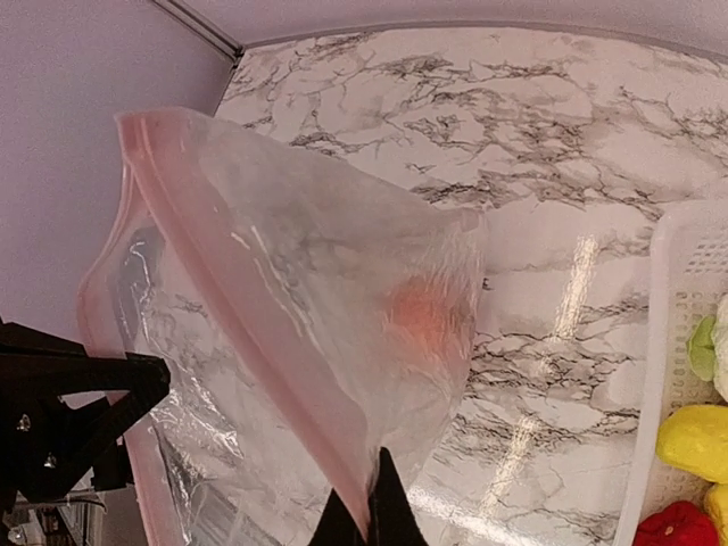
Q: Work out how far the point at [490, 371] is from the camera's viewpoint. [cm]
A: 34.2
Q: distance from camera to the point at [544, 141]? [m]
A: 0.355
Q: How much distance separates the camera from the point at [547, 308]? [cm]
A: 32.6
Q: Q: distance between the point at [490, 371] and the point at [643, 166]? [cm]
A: 25.0
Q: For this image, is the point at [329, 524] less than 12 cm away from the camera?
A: yes
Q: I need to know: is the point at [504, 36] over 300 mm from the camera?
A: yes
